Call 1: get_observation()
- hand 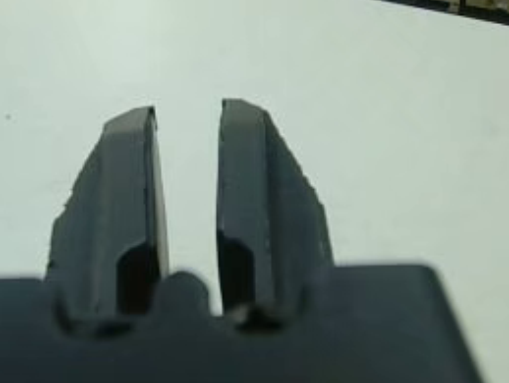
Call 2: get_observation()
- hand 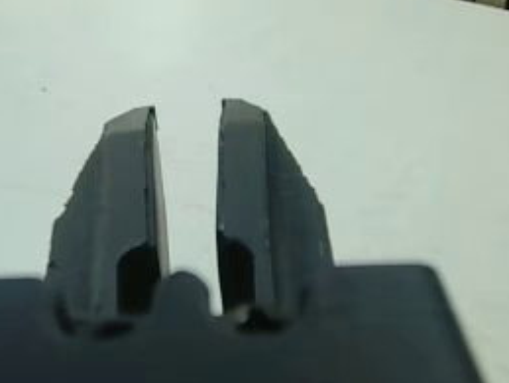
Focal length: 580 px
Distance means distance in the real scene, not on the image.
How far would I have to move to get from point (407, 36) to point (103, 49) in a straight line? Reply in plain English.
Looks like 25.7 cm.

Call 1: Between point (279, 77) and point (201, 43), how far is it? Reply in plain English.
Approximately 8.5 cm.

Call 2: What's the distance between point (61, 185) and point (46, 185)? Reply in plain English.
Roughly 0.8 cm.

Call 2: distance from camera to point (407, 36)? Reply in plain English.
I'd estimate 50.0 cm.

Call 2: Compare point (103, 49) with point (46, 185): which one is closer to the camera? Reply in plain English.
Point (46, 185) is nearer the lens.

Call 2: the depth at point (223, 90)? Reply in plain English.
Looks like 38.4 cm.

